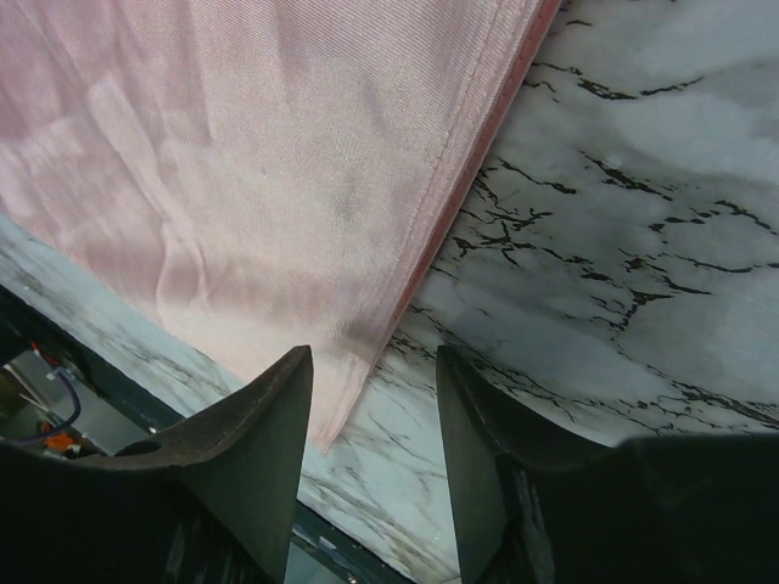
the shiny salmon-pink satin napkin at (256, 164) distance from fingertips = 7 cm
